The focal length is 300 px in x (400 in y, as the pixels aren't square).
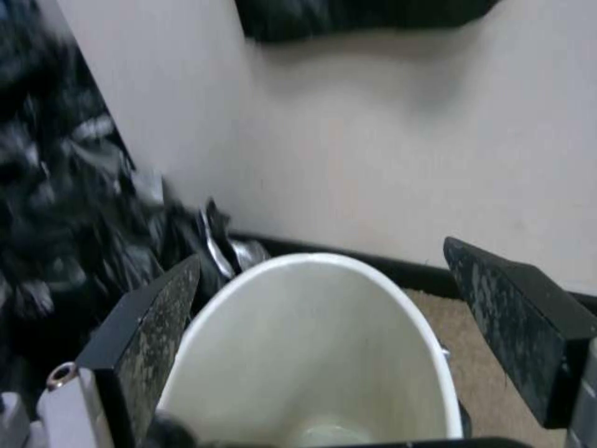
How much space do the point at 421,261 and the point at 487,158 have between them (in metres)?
0.19

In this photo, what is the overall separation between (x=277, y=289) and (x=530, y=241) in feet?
1.32

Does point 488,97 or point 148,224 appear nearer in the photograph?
point 488,97

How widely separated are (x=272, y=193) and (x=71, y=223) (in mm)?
385

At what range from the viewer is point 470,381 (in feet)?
1.56

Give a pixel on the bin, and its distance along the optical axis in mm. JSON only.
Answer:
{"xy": [398, 310], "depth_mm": 293}

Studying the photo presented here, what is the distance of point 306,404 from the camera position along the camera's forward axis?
0.42 meters

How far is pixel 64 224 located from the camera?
566mm

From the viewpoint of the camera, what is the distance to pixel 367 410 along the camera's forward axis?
0.38m

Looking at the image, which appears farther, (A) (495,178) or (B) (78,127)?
(B) (78,127)

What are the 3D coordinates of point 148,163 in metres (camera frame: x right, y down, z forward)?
(-0.358, -0.111, 0.718)

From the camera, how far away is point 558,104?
0.36 metres

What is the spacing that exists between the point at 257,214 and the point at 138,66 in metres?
0.32

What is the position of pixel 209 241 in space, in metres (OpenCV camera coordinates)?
(-0.171, 0.024, 0.579)

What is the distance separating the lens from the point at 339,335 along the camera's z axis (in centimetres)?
36.0

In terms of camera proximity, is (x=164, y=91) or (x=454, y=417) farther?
(x=164, y=91)

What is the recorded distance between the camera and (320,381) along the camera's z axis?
40.5cm

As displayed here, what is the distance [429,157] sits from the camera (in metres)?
0.45
